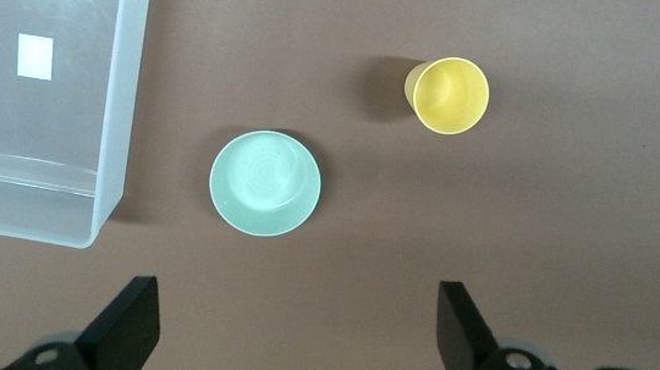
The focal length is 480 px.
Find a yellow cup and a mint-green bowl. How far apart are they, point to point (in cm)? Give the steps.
Yellow cup: at (445, 89), depth: about 54.5 cm
Mint-green bowl: at (264, 181), depth: about 55.9 cm
Gap across the image: about 23.5 cm
Depth gap = 55.9 - 54.5 = 1.4 cm
Straight-line distance = sqrt(gap across the image^2 + depth gap^2) = sqrt(23.5^2 + 1.4^2) = 23.5 cm
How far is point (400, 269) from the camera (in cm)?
59.4
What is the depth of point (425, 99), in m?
0.547
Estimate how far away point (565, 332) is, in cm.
63.0
